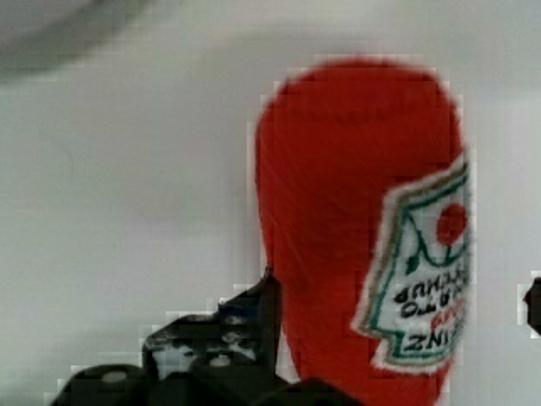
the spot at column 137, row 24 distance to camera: 19.5 centimetres
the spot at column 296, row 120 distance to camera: 16.6 centimetres
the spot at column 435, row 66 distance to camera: 19.2 centimetres
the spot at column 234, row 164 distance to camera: 19.3 centimetres
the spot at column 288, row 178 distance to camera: 16.8 centimetres
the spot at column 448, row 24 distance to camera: 19.2 centimetres
